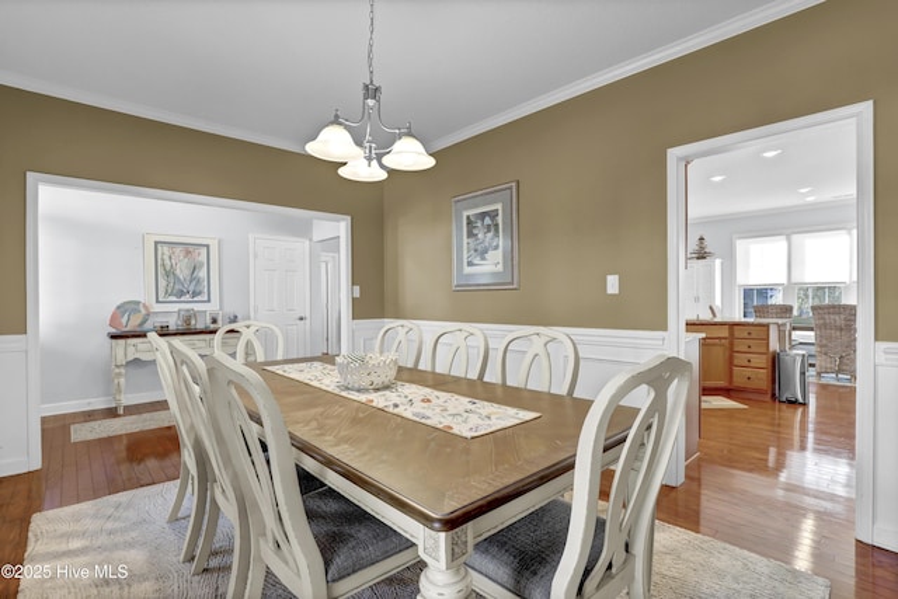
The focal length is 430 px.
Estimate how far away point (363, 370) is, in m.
1.896
